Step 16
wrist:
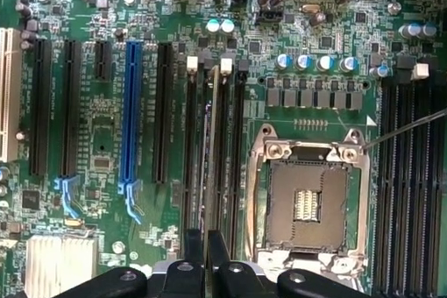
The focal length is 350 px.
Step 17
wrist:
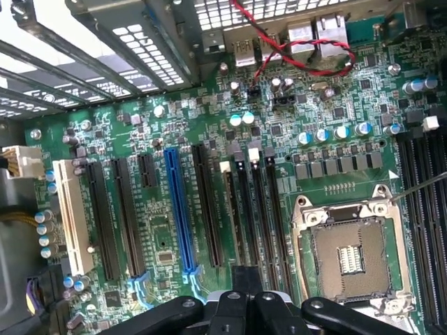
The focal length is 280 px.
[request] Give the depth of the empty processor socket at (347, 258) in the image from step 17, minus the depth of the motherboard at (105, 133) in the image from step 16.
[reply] -3.2 cm
